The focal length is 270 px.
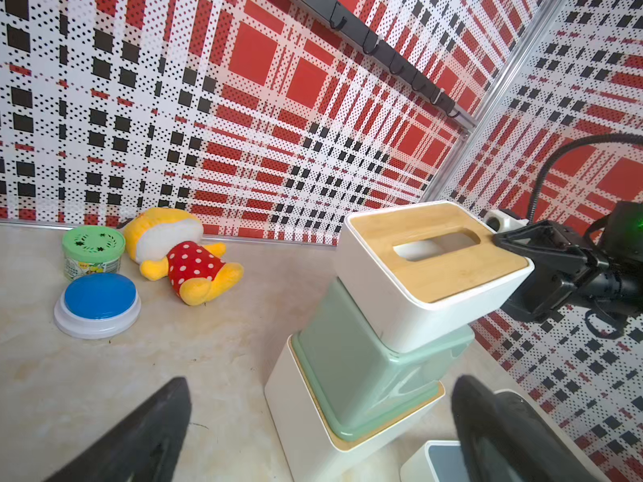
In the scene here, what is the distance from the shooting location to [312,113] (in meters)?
0.582

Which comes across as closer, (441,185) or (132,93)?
(132,93)

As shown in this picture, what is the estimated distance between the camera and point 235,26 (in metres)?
0.426

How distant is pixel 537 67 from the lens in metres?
0.727

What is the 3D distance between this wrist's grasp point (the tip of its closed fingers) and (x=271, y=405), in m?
0.300

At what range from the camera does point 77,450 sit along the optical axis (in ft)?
0.822

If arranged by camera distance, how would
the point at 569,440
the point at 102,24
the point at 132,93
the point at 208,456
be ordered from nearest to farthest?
the point at 208,456, the point at 102,24, the point at 132,93, the point at 569,440

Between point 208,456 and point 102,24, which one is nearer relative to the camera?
point 208,456

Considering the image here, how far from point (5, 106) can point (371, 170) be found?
703 millimetres

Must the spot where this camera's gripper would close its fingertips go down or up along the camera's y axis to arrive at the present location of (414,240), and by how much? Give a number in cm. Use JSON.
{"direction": "up", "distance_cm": 5.0}

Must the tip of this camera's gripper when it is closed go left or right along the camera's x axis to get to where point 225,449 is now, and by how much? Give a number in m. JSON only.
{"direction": "left", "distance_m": 0.106}

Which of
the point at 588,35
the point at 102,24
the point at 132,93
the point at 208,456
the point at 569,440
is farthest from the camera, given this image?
the point at 588,35

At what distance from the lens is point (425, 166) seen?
0.855 m

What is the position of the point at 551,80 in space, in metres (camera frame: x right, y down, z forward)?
(0.599, -0.392, 0.703)

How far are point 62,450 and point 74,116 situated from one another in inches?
16.09

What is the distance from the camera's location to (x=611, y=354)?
59.1 cm

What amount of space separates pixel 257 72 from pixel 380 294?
17.37 inches

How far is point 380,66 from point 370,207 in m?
0.378

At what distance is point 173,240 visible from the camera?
1.412 ft

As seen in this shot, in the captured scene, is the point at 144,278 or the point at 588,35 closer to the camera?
the point at 144,278

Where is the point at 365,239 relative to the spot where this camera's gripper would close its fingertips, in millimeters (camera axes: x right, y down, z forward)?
(42, -51, 163)

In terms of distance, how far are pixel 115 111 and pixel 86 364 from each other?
34.7cm

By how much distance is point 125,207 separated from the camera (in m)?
0.520

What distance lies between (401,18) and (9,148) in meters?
0.698

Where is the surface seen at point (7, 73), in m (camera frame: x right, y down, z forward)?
(-0.405, -0.202, 0.345)

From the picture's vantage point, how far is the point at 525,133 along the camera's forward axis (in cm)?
73.9

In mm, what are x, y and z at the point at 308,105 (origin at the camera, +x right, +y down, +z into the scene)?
(-28, -268, 568)
